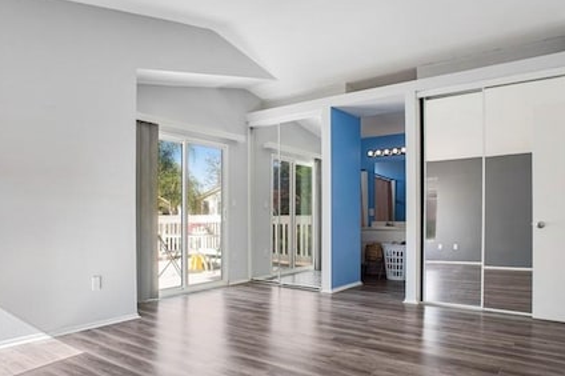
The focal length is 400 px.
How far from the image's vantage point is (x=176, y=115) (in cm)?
531

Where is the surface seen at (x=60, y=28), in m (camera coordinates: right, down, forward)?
(-2.05, -1.46, 3.72)

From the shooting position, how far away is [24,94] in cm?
345

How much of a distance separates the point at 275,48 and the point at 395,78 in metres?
1.71

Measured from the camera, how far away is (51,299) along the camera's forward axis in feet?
11.5

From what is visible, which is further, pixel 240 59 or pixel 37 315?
pixel 240 59

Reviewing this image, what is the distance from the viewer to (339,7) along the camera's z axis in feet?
13.8

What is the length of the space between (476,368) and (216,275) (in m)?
3.99

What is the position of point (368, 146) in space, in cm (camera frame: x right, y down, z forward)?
(169, -81, 810)

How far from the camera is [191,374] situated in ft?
8.70

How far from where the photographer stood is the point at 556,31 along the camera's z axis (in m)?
4.24

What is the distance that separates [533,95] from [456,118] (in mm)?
774

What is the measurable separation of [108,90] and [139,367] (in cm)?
272

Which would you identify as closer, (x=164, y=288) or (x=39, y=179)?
(x=39, y=179)

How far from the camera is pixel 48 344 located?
3.28m

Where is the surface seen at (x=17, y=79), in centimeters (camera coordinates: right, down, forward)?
(-227, -92, 342)

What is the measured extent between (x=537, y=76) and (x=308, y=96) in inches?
113

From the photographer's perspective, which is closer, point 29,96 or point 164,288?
point 29,96

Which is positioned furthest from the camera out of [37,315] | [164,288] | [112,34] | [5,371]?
[164,288]

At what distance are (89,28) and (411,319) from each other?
4310 mm

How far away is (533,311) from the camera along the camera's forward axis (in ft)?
13.3

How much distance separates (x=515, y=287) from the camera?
441cm

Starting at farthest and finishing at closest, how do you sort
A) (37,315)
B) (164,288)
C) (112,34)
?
(164,288)
(112,34)
(37,315)
